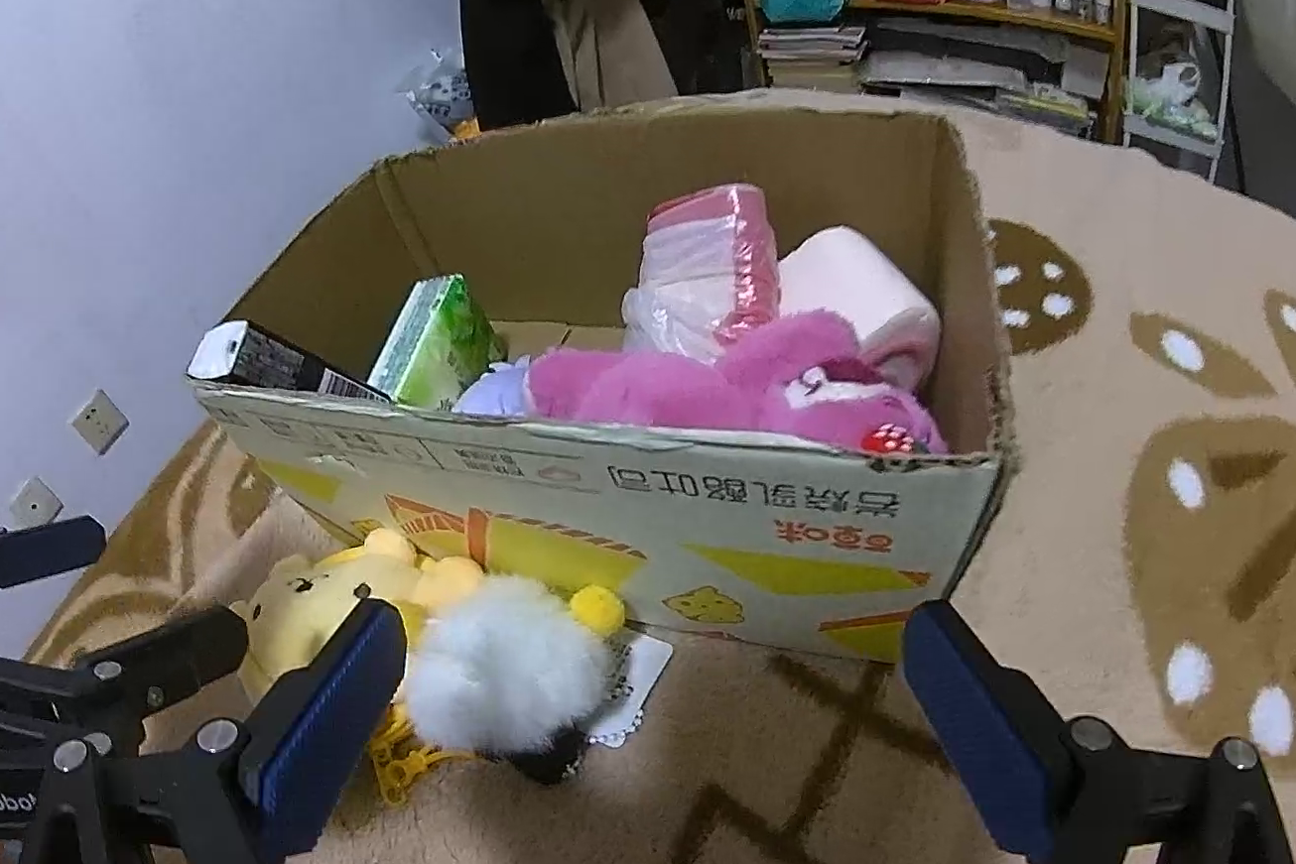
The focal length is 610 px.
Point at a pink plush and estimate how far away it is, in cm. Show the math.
Position in the image: (797, 375)
Endpoints: (553, 350), (892, 386)
Apparent size = √((892 - 553)² + (386 - 350)²) = 341 px
Real size ≈ 9.1 cm
Depth = focal length · real size / apparent size = 610 · 9.1 / 341 = 16.3 cm
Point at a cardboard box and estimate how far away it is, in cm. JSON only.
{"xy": [719, 532], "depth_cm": 13.0}
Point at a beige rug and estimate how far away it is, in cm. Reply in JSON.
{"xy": [1172, 464], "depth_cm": 18.1}
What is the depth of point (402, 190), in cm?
25.3
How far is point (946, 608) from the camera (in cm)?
9.8
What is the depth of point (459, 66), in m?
1.00
